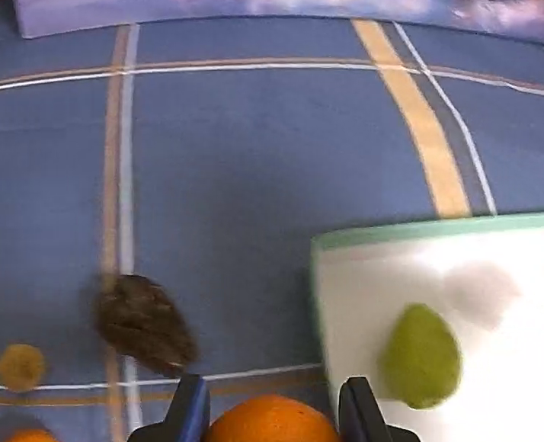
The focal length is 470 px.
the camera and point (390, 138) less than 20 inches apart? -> yes
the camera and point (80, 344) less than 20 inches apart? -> yes
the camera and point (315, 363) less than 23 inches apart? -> yes
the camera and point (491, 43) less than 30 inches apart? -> yes
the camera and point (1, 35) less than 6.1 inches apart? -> no
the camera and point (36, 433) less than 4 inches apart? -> no
